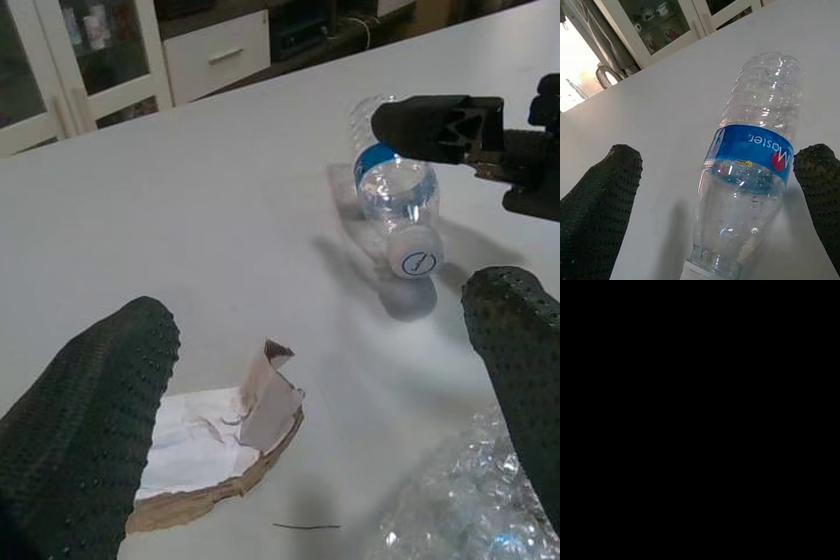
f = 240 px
Input: Which is farther away in this picture, the bottle seen at (750, 163) or the spot at pixel (824, 227)?
Output: The bottle seen at (750, 163)
Input: Guess how far the spot at pixel (749, 254) is from the lens. I need it in cm. Round it.
Output: 13 cm
Input: From the spot at pixel (575, 255), how far is the bottle seen at (750, 163)? I need it in cm. Round it.
Output: 9 cm
Input: Please report the distance between the lens and the spot at pixel (745, 240). I need it in cm. Round it.
Output: 12 cm
Input: In terms of distance to the camera, which is greater: the spot at pixel (752, 206) or the spot at pixel (575, 255)?
Output: The spot at pixel (752, 206)
Input: I need to know which is nearer the camera, the spot at pixel (603, 238) or the spot at pixel (636, 18).
Output: The spot at pixel (603, 238)
Input: Measure how far the spot at pixel (749, 254) and the spot at pixel (636, 18) are from each other. I need it in cm. Round it.
Output: 106 cm
